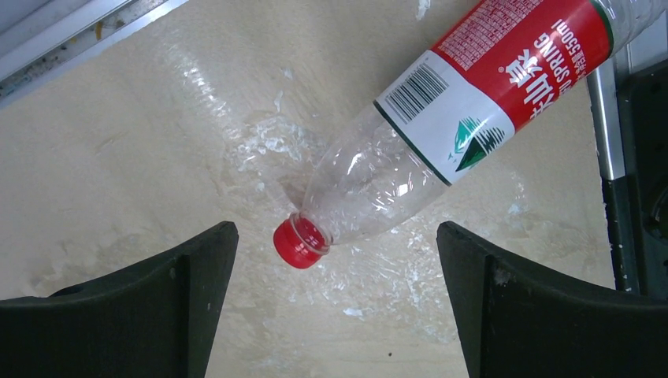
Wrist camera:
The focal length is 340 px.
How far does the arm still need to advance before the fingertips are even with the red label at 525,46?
52 mm.
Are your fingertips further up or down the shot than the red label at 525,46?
Down.
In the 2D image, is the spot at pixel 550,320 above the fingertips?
No.
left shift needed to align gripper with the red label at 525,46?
No.
